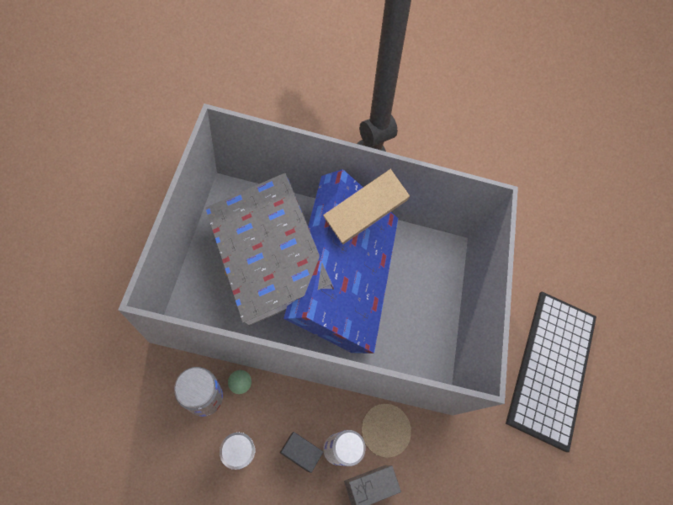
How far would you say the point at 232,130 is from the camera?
3.017ft

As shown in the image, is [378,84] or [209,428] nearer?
[209,428]

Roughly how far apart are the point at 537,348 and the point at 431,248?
0.301m

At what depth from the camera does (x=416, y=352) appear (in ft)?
3.218

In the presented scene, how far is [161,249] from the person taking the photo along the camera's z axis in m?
0.817

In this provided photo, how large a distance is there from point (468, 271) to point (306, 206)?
0.378m

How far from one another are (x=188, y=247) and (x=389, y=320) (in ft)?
1.437

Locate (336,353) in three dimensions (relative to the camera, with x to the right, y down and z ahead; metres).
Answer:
(-0.001, 0.200, 0.956)

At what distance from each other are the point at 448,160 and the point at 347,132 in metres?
0.256

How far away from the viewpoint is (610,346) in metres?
1.052

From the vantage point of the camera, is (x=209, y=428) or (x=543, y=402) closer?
(x=209, y=428)

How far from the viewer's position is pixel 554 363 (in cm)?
100.0

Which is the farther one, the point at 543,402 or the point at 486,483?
the point at 543,402

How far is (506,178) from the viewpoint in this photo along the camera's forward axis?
46.77 inches

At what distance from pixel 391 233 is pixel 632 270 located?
23.39 inches

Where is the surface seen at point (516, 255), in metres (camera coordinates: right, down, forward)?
(0.410, 0.007, 1.106)

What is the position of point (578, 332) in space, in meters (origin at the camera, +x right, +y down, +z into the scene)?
(0.517, 0.170, 1.035)

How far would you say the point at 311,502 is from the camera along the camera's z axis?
0.851m

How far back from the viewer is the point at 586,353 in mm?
1022

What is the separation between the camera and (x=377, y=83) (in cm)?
93.3

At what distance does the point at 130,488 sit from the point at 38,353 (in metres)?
0.296
